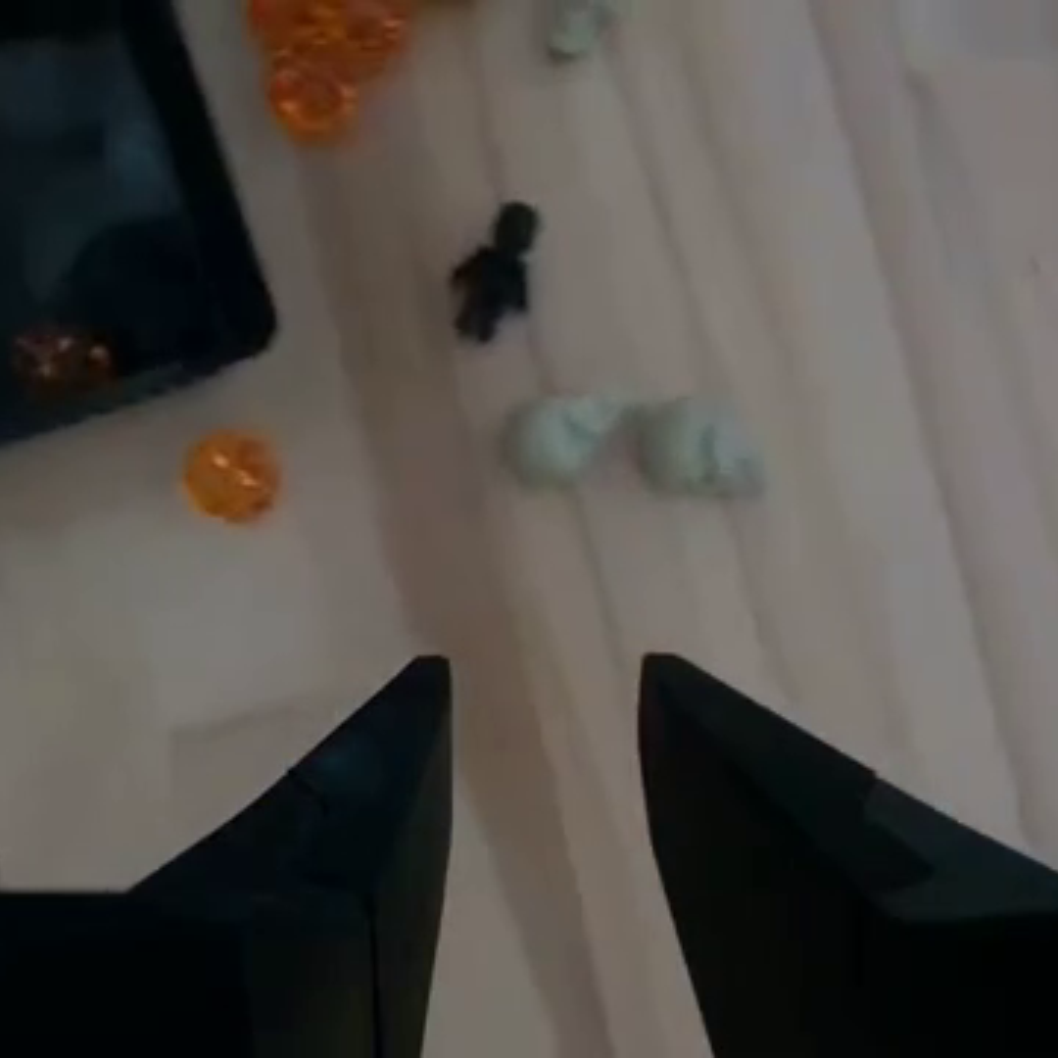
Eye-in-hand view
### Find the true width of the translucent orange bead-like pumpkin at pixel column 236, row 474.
0.9 inches

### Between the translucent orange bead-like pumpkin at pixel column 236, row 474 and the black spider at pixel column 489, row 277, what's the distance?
3.2 inches

